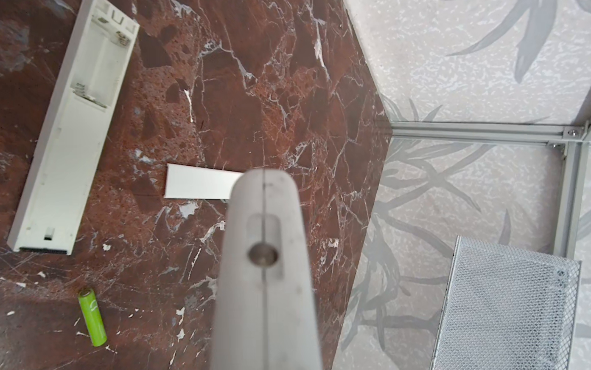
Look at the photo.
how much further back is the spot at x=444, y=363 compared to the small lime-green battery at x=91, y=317 15.9 in
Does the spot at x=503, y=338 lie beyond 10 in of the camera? yes
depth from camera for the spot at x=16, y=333 6.5 in
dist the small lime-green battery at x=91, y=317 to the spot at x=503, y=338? 27.7 in
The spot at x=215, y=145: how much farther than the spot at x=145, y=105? 2.7 in
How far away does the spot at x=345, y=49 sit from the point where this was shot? 19.8 in
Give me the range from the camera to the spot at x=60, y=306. 7.3 in
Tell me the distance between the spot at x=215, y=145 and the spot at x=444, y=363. 24.4 in
